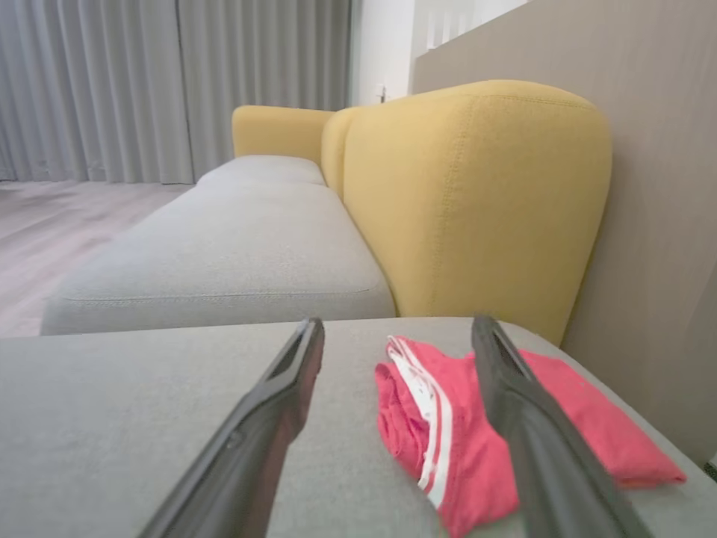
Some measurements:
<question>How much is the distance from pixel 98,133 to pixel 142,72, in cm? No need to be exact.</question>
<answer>About 66 centimetres.</answer>
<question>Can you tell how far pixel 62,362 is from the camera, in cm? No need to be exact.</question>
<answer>Estimated at 34 centimetres.</answer>
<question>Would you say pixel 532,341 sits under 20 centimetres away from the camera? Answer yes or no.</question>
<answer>No.</answer>
